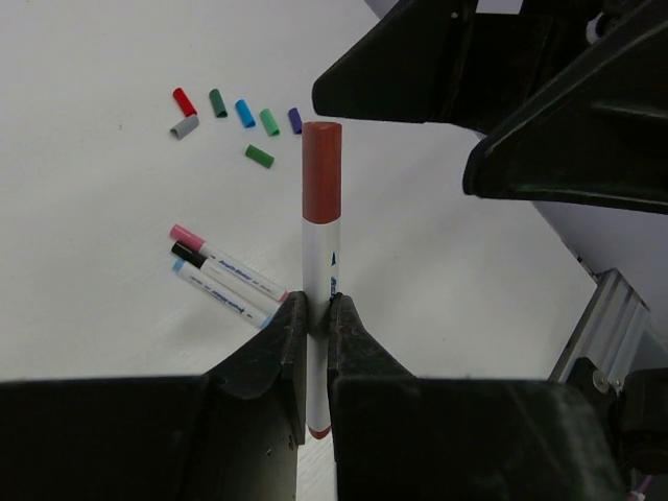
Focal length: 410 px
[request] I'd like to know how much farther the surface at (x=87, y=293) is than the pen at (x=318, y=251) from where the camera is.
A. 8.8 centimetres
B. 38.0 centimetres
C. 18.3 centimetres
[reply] C. 18.3 centimetres
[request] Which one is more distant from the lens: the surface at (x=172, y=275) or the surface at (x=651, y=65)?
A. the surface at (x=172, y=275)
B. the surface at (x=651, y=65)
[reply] A. the surface at (x=172, y=275)
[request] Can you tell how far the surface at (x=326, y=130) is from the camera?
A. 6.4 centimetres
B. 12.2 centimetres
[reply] B. 12.2 centimetres
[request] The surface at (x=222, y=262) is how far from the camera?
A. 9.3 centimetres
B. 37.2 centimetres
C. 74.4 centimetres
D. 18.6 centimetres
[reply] B. 37.2 centimetres
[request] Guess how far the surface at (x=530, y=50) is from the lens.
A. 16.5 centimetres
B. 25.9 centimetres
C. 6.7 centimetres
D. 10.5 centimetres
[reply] A. 16.5 centimetres
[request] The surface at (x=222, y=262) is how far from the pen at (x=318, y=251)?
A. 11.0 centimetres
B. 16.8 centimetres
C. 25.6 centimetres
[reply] C. 25.6 centimetres
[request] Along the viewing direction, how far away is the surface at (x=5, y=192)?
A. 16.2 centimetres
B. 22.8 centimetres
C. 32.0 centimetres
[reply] C. 32.0 centimetres
